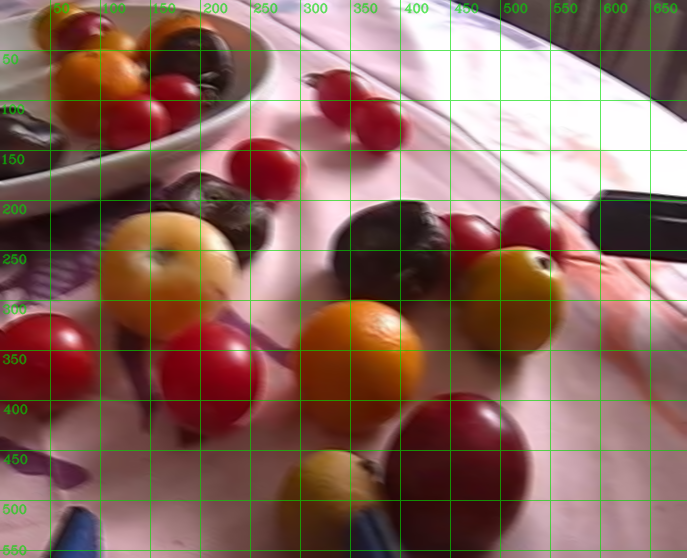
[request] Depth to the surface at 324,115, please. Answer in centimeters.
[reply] approx. 31.1 cm
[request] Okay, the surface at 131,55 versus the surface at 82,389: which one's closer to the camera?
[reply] the surface at 82,389
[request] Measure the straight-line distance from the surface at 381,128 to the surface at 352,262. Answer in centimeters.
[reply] approx. 11.1 cm
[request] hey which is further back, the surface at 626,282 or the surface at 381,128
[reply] the surface at 381,128
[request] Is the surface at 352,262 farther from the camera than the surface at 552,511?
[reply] yep
